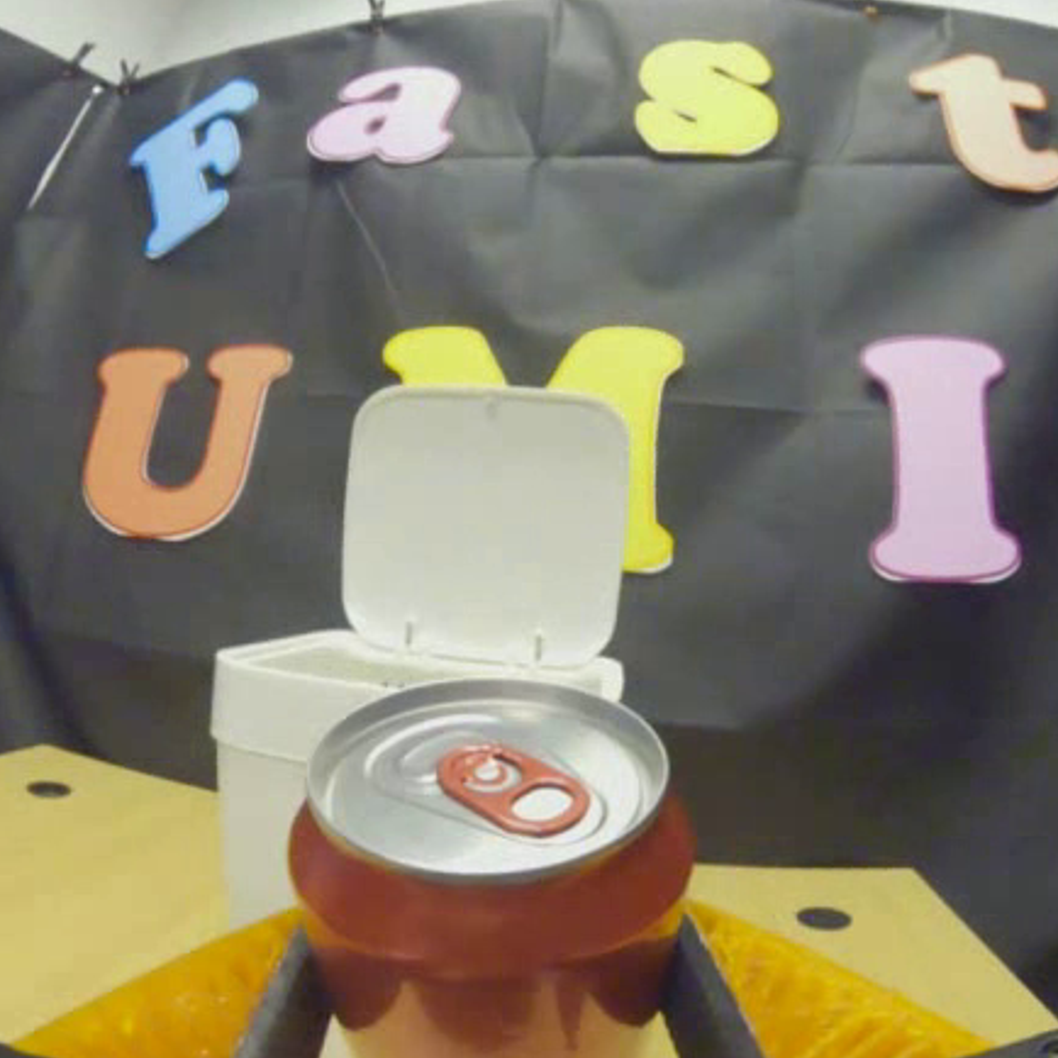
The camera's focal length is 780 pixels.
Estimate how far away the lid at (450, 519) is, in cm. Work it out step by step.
Actual size ≈ 18.8 cm
Edge pixels: (343, 510), (623, 535)
Apparent size = sqrt((623 - 343)^2 + (535 - 510)^2) = 281 px
Depth = focal length * actual size / apparent size = 780 * 18.8 / 281 = 52.2 cm
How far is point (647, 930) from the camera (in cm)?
10.1
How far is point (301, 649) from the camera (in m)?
0.464
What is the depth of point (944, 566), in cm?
69.0
